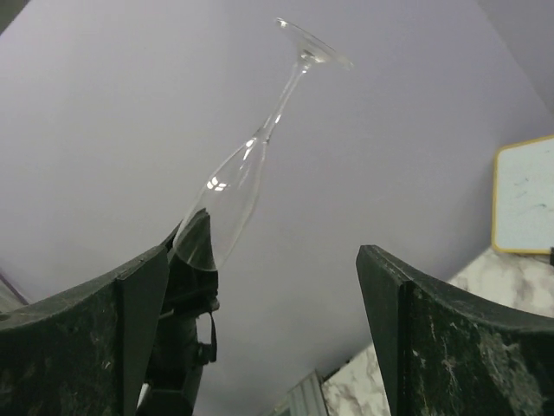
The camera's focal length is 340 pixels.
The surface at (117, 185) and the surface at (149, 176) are 7 cm apart.
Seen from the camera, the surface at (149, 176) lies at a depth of 66 cm.
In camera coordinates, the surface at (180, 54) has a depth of 61 cm.
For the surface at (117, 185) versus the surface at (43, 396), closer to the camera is the surface at (43, 396).
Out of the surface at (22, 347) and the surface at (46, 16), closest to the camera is the surface at (22, 347).
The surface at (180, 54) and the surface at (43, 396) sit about 64 cm from each other.
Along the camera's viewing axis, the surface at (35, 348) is 7 cm out.
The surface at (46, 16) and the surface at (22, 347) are 73 cm apart.
